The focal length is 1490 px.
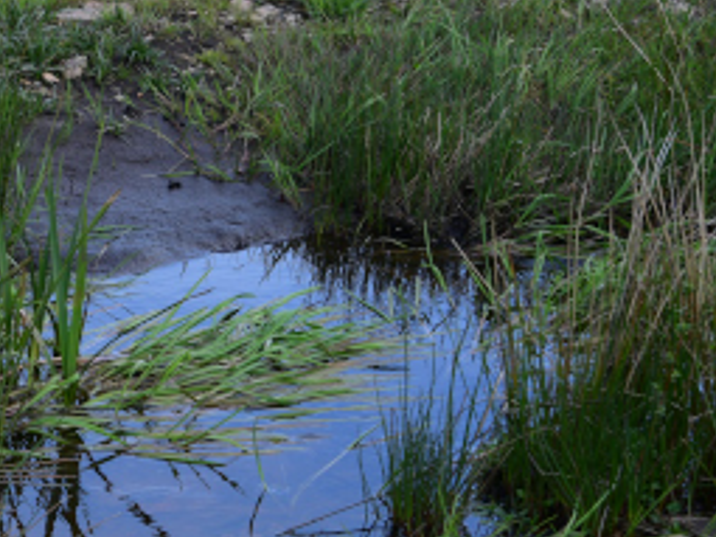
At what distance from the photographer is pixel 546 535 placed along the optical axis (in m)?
3.33

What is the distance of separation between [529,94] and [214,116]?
115 cm

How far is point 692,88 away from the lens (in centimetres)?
517

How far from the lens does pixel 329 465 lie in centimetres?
373

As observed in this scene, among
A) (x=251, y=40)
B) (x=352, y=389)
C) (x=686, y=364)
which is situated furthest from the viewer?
(x=251, y=40)

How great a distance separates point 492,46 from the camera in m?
5.73

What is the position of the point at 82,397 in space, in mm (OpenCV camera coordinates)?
(-704, 330, 3784)

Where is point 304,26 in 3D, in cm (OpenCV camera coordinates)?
(-22, -96, 604)

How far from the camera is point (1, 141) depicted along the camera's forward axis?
4.54 metres

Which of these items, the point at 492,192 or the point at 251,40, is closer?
the point at 492,192

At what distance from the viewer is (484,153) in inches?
201

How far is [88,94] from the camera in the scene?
221 inches

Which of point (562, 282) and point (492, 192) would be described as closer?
point (562, 282)

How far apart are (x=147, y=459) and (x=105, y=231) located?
133 centimetres

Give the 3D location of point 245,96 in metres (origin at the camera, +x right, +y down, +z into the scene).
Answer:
(-0.43, -0.65, 5.71)

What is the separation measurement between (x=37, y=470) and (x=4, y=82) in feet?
5.79

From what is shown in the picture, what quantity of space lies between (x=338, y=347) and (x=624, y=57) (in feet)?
6.48

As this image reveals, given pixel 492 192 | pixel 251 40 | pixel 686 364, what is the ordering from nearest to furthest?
pixel 686 364
pixel 492 192
pixel 251 40

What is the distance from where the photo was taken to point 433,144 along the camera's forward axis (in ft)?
16.4

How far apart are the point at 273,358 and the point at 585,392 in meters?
1.06

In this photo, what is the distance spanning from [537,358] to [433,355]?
2.20ft

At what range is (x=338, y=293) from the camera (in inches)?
185

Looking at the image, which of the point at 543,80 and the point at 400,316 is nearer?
the point at 400,316
